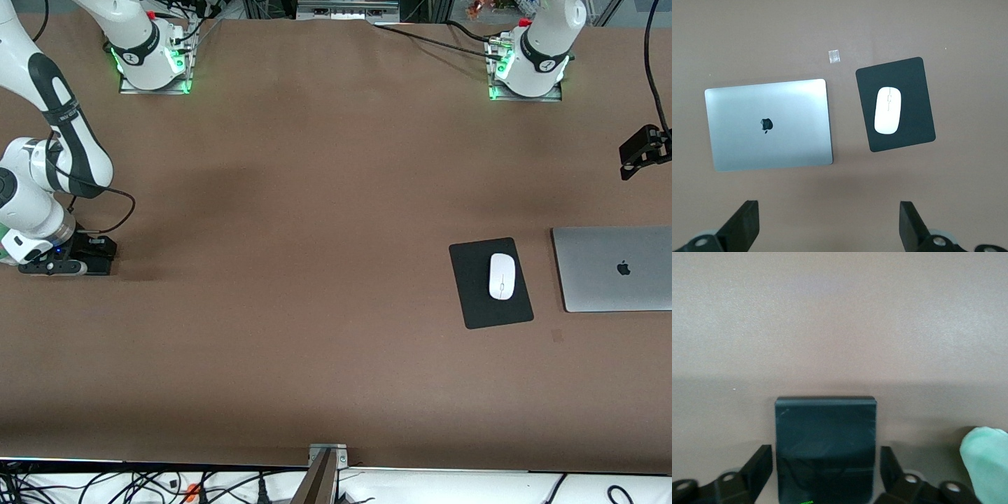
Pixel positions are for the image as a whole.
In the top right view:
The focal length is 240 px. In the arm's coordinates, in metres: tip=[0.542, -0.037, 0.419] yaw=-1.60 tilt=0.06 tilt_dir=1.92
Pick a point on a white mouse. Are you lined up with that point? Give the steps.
White mouse: pixel (888, 109)
Where the gripper would land: (851, 122)
Gap right in the image ≈ 0.091 m
Gap up in the image ≈ 0.029 m
Image right, in the arm's axes = (cos(yaw), sin(yaw)) = (cos(-1.60), sin(-1.60)) = (-0.029, -1.000)
Image up, in the arm's axes = (-sin(yaw), cos(yaw)) = (1.000, -0.029)
Move = gap right × image right + gap up × image up = 0.091 × (-0.029, -1.000) + 0.029 × (1.000, -0.029) = (0.026, -0.092) m
Goal = tip + move = (0.542, -0.037) + (0.026, -0.092) = (0.568, -0.129) m
Distance to move = √(0.026² + (-0.092)²) = 0.096 m
Lined up (within 0.02 m)? 0.096 ≥ 0.02, so no
